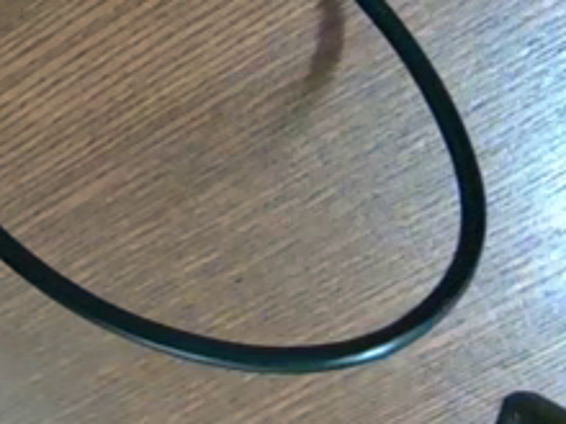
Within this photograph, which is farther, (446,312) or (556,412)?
(446,312)

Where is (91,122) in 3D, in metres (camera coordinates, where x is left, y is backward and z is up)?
(0.045, -0.192, 0.021)

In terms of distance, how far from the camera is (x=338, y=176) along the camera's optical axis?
204 mm

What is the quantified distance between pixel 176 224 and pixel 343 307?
4.5cm

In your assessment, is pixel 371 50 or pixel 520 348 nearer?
pixel 371 50

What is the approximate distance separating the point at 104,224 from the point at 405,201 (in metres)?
0.071

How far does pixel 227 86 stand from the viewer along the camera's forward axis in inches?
7.63

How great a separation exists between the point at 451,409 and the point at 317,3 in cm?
10.6

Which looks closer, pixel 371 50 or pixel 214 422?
pixel 371 50

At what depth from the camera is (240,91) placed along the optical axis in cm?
19.5

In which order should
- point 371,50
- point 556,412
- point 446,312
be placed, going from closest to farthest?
point 556,412 → point 371,50 → point 446,312

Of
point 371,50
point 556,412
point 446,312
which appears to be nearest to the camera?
point 556,412

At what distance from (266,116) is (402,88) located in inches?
1.24

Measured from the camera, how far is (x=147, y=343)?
20.8cm

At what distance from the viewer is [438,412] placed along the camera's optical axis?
22.6 cm

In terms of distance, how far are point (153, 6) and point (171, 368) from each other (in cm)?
9.0

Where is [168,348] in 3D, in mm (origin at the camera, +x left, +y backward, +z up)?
(29, -209, -33)

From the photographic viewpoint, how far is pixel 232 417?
0.219 meters

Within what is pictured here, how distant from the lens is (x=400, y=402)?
0.224 m

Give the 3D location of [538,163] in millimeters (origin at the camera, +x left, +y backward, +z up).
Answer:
(-57, -210, 12)

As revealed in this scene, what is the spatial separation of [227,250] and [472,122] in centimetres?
6.4

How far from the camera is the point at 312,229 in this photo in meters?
0.207

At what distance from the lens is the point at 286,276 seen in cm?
21.0
